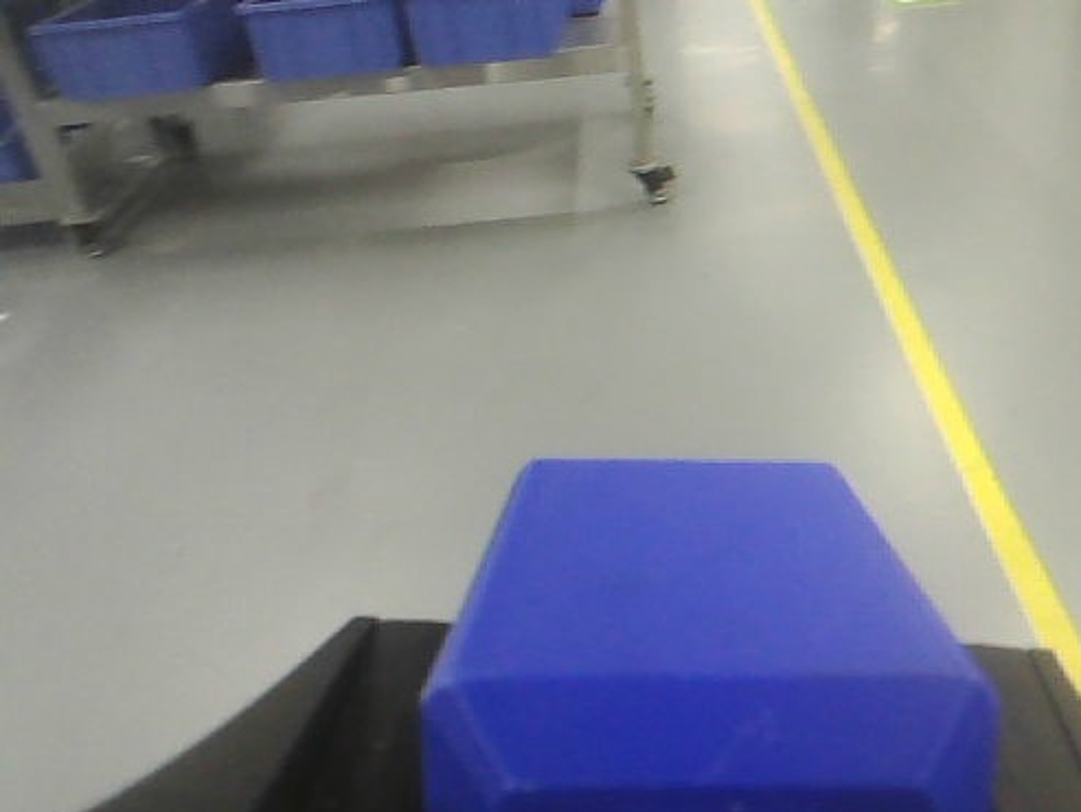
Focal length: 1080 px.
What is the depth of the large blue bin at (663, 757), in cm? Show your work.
True size ≈ 4.6 cm
Endpoints: (424, 757), (994, 757)
Size in the image = 994 - 424 = 570 px
Distance = focal length · true size / size in the image = 1080 · 4.6 / 570 = 8.7 cm
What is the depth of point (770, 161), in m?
2.77
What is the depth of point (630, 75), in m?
2.50
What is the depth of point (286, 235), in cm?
266.1
